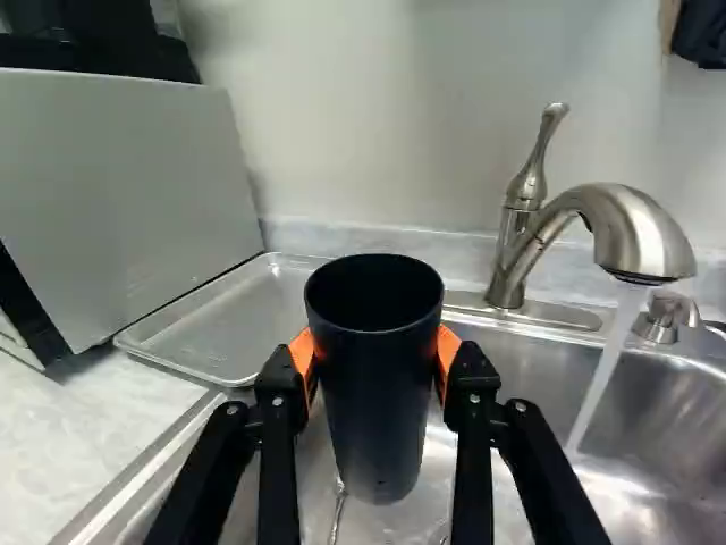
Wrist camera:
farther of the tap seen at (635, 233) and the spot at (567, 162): The spot at (567, 162)
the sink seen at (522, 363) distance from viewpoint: 38.7 cm
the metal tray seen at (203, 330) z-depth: 37.6 cm
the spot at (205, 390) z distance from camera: 29.5 cm
